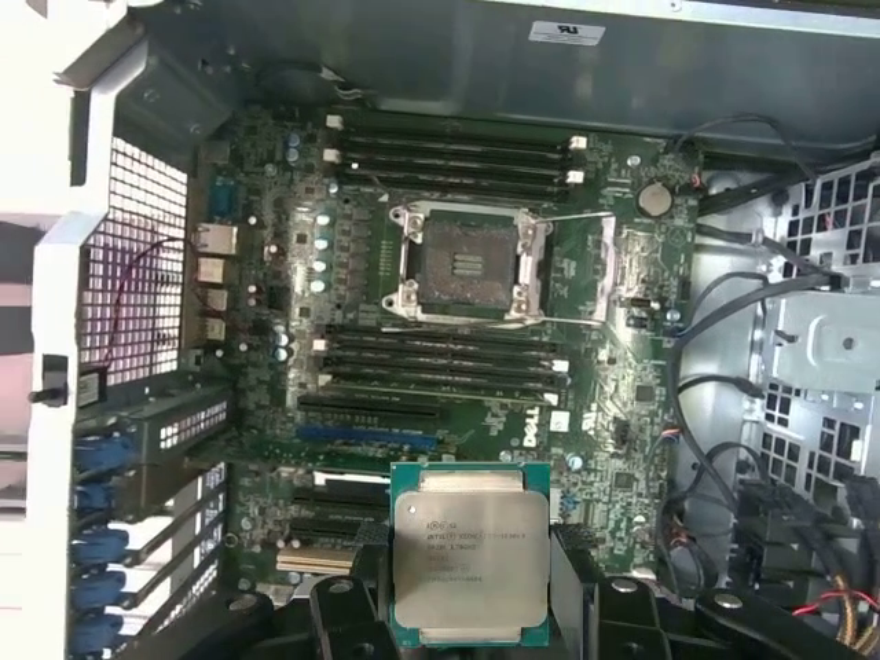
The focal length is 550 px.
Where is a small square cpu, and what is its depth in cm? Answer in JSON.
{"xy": [469, 521], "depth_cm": 14.7}
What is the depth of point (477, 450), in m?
0.358
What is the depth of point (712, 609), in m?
0.102
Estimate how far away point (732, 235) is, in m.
0.363
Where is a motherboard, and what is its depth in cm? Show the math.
Position in the image: (435, 288)
Endpoints: (206, 345), (664, 357)
Span in the image = sqrt((664 - 206)^2 + (357 - 345)^2) = 458 px
Physical span: about 29.5 cm
Distance = focal length * physical span / span in the image = 550 * 29.5 / 458 = 35.4 cm
